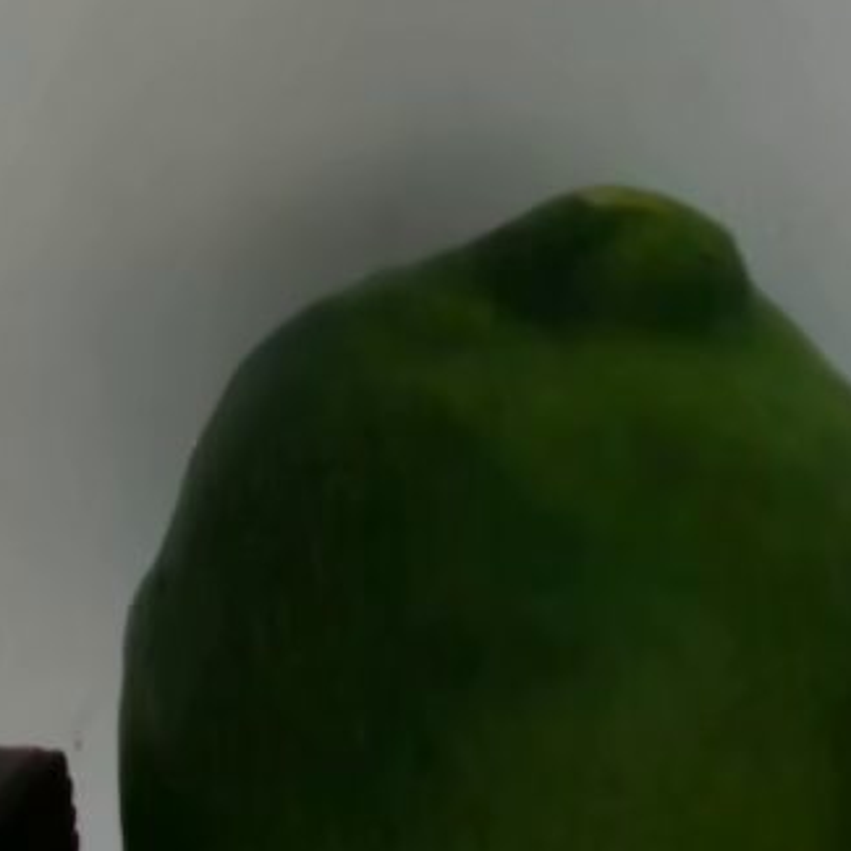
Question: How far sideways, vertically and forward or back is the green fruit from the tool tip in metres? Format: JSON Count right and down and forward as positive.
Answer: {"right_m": -0.004, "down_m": -0.024, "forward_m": -0.023}

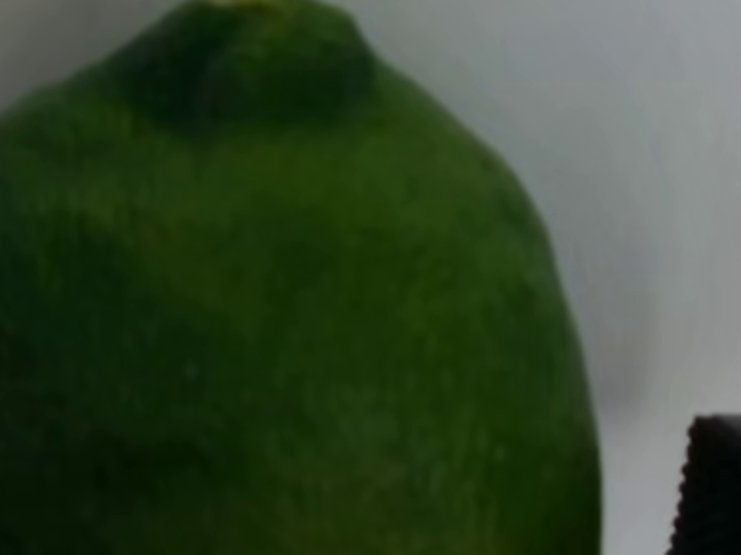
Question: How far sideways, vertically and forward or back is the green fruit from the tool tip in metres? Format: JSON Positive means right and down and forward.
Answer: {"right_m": -0.007, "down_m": -0.034, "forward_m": -0.034}

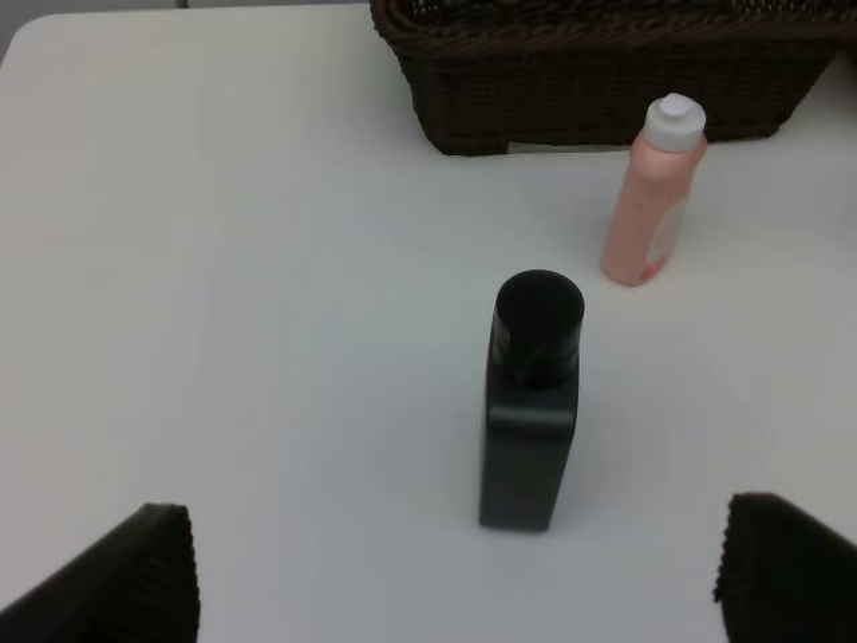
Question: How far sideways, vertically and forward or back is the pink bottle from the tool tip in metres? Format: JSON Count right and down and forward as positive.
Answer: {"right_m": 0.107, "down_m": -0.001, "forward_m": 0.282}

